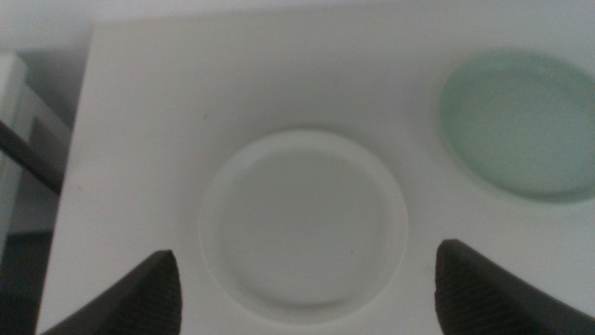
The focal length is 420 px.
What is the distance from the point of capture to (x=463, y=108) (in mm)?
435

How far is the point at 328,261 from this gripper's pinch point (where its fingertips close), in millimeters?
249

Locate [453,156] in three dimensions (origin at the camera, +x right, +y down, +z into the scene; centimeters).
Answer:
(14.5, -1.2, 40.4)

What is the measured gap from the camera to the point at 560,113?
42.9 cm

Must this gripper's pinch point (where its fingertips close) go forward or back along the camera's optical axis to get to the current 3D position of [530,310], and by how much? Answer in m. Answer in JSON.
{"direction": "back", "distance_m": 0.040}

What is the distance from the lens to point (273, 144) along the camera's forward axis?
0.412m

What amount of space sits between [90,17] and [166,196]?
0.867 feet

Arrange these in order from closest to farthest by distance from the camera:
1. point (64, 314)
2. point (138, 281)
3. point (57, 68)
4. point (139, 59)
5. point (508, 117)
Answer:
1. point (138, 281)
2. point (64, 314)
3. point (508, 117)
4. point (139, 59)
5. point (57, 68)

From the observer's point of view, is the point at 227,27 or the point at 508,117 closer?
the point at 508,117

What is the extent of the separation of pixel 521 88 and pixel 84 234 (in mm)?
455

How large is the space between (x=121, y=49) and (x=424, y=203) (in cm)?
38.0

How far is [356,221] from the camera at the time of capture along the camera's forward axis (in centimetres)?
37.8

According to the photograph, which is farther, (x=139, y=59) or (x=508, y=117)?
(x=139, y=59)

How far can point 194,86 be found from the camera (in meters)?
0.461

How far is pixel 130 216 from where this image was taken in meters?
0.388

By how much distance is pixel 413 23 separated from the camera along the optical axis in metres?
0.497

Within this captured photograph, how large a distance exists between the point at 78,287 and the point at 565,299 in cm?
40.2

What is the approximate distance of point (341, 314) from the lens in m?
0.338

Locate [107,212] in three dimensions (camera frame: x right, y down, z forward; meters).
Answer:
(-0.180, 0.040, 0.391)

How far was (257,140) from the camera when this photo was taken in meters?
0.406

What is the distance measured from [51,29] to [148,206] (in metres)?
0.287

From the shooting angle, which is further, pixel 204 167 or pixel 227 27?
pixel 227 27

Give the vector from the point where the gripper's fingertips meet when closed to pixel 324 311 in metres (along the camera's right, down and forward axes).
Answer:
(0.015, 0.086, 0.222)

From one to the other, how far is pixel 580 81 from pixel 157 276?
0.495 meters

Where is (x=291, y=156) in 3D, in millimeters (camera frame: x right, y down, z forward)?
(-10, -13, 413)

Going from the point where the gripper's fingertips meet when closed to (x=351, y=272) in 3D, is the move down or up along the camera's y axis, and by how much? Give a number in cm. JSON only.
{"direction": "down", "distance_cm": 5.8}

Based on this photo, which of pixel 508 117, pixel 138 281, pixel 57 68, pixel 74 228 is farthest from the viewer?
pixel 57 68
